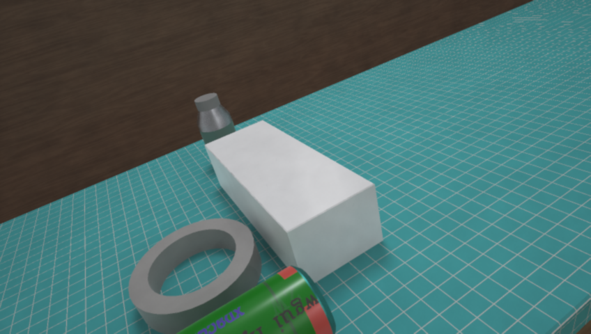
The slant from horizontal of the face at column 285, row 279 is 7°.
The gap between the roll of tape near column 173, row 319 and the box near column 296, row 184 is 0.4 inches.
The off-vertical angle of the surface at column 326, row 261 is 0°.
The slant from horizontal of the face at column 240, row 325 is 18°.
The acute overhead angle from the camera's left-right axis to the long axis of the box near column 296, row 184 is 61°.
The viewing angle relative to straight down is 61°.
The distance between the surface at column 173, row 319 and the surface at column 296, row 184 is 5.4 inches.
